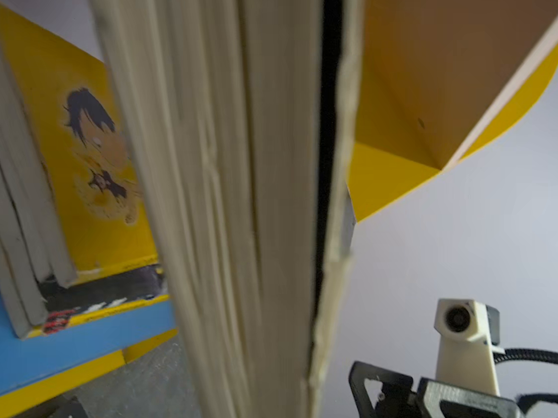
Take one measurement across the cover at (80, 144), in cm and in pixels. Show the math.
True span ≈ 14.6 cm
Edge pixels: (42, 28), (123, 271)
Apparent span = sqrt((123 - 42)^2 + (271 - 28)^2) = 256 px
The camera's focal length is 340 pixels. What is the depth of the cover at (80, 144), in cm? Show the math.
Distance = focal length * true span / apparent span = 340 * 14.6 / 256 = 19.4 cm
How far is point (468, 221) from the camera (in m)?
0.620
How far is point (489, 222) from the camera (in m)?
0.611
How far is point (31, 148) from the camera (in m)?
0.173
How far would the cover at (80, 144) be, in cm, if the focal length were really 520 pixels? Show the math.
Distance = focal length * true span / apparent span = 520 * 14.6 / 256 = 29.7 cm
